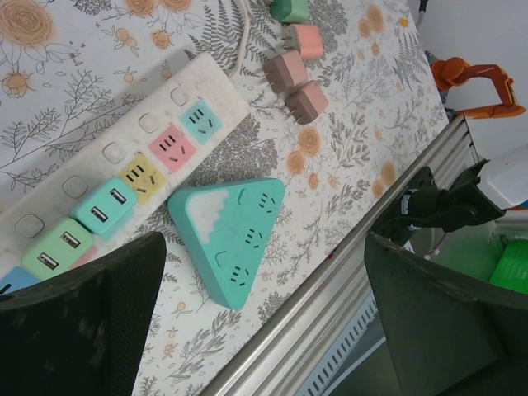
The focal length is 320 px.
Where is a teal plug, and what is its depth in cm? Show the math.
Location: (105, 209)
Edges: (87, 228), (128, 186)
Apparent span = sqrt((128 - 87)^2 + (228 - 186)^2) = 59 px
Real span ≈ 4.0 cm
Depth = focal length * real span / apparent span = 320 * 4.0 / 59 = 21.7 cm
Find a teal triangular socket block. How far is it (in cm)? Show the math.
Location: (224, 222)
Edges: (224, 184), (240, 307)
Apparent span = sqrt((240 - 224)^2 + (307 - 184)^2) = 124 px
Real span ≈ 12.9 cm
Depth = focal length * real span / apparent span = 320 * 12.9 / 124 = 33.3 cm
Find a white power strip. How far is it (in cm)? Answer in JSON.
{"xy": [200, 87], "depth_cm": 32.3}
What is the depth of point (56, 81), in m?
0.279
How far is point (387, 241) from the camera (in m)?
0.127
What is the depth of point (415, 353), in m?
0.097
